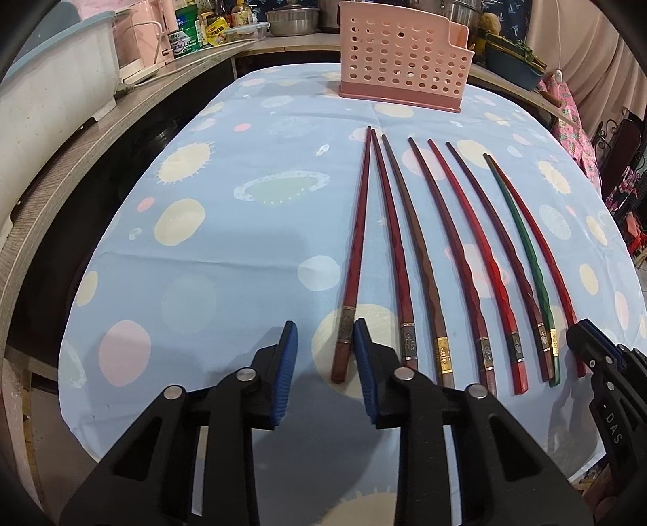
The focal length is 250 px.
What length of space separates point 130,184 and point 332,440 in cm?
61.7

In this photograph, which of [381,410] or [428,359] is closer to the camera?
[381,410]

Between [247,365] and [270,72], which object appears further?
[270,72]

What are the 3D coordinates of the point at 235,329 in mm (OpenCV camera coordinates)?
(-49, 37, 128)

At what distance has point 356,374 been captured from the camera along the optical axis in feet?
0.378

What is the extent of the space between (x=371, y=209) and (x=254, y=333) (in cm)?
11.3

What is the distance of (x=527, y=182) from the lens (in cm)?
19.9

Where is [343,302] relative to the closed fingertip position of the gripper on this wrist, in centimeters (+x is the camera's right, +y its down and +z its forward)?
(1.1, -1.3, 0.5)

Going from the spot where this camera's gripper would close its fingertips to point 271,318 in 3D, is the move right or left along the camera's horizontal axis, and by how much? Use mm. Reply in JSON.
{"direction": "left", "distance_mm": 29}

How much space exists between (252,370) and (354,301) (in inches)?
2.88

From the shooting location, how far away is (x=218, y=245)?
0.157 meters

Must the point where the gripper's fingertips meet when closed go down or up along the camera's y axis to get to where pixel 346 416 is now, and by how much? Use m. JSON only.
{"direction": "down", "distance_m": 0.040}

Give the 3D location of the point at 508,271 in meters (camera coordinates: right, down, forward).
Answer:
(0.132, 0.007, 0.143)

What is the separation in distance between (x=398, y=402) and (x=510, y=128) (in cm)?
43.4

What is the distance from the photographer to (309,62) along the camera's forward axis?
1.581ft

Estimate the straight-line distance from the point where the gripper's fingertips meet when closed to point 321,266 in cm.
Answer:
3.7

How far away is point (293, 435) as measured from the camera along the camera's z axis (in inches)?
3.86

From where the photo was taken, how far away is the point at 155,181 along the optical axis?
7.99 inches

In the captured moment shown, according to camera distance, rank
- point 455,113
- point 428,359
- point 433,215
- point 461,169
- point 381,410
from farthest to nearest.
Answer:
point 455,113, point 461,169, point 433,215, point 428,359, point 381,410

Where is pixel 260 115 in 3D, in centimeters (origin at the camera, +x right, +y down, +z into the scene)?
(-7.9, -18.2, 26.2)

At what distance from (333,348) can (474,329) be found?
0.083m

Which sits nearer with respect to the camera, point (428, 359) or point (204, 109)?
point (428, 359)

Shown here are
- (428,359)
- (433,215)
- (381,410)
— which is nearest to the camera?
(381,410)

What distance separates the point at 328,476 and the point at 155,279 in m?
0.160

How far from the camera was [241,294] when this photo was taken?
0.139m

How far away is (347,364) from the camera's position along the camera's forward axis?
0.118m

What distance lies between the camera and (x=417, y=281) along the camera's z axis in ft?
0.465
